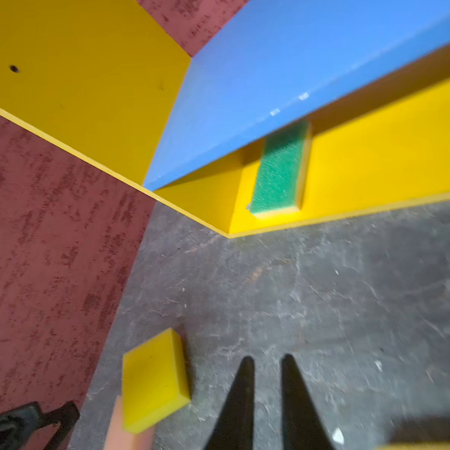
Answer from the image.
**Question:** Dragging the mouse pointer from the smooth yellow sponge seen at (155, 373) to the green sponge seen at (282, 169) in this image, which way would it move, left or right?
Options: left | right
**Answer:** right

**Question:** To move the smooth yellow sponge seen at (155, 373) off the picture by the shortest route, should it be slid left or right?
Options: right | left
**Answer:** left

